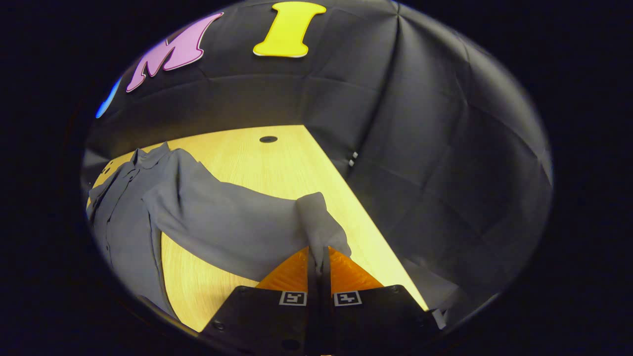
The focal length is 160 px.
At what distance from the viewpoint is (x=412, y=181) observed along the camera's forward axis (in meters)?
0.448

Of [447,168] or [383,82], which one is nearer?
[447,168]

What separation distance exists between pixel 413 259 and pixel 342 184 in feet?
1.831

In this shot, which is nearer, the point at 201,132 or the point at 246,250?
the point at 246,250

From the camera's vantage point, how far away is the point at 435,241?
16.72 inches

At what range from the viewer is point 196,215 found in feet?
0.579

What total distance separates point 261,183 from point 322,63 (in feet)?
1.467

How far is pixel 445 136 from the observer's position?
32.0 cm

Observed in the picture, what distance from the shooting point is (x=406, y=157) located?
43.7cm

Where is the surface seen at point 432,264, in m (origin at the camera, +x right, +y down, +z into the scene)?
(0.493, 0.399, 0.451)

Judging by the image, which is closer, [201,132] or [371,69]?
[371,69]

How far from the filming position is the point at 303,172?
1.039 feet

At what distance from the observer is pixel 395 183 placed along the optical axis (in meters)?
0.493

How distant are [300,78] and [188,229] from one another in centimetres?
52.0

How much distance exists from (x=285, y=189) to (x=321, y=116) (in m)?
0.383

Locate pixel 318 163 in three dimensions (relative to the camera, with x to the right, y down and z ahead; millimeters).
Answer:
(2, -46, 351)

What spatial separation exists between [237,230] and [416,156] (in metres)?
0.494

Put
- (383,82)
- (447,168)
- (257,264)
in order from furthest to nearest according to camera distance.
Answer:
(383,82) > (447,168) > (257,264)

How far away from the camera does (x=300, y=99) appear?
467 millimetres

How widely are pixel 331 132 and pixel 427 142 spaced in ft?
1.120

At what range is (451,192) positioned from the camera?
350mm

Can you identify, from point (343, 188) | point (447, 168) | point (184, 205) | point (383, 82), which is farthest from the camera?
point (383, 82)

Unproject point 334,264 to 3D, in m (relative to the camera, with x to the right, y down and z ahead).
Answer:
(0.013, 0.072, 0.107)
